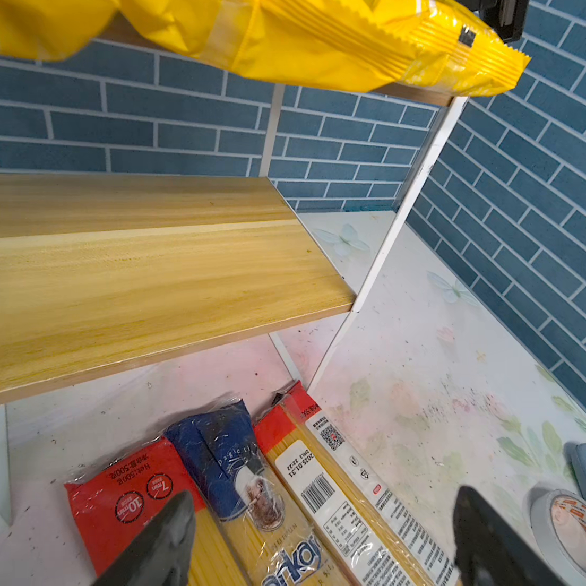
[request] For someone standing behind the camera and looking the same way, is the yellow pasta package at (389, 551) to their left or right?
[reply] right
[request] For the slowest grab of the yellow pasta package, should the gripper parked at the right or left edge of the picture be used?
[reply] left
